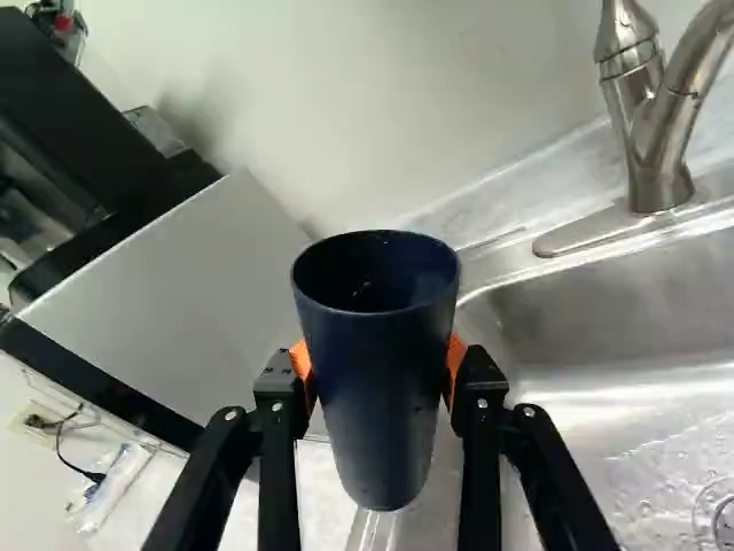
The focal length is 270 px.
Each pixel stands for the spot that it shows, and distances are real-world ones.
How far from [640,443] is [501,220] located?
1.114 feet

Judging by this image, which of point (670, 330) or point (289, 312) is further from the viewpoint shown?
point (289, 312)

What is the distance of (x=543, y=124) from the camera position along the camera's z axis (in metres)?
0.364

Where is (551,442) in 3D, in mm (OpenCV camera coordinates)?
(67, 61, 105)

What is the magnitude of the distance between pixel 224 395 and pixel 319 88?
45.8 cm

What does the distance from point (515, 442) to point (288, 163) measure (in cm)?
54.5

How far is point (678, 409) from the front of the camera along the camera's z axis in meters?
0.320

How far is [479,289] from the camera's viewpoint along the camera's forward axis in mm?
387

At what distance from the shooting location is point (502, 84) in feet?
1.144

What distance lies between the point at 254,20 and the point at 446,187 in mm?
367

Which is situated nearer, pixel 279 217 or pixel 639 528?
pixel 639 528

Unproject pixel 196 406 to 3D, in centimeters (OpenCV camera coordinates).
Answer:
(-21.6, 14.5, 32.5)

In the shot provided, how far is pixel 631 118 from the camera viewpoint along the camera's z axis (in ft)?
0.789

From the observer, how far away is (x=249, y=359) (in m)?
0.387

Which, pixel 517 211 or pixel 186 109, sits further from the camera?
pixel 186 109

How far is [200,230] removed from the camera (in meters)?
0.379

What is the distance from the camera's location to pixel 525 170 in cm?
38.7
